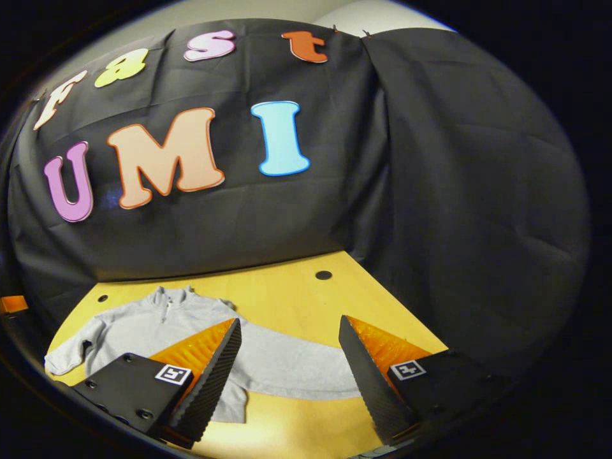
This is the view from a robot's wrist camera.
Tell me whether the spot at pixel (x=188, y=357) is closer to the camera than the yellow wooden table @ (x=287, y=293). yes
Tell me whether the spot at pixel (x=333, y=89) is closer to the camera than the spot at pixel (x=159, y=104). no
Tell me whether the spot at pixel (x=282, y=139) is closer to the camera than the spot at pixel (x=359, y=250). yes
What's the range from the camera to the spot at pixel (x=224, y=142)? 55.9cm
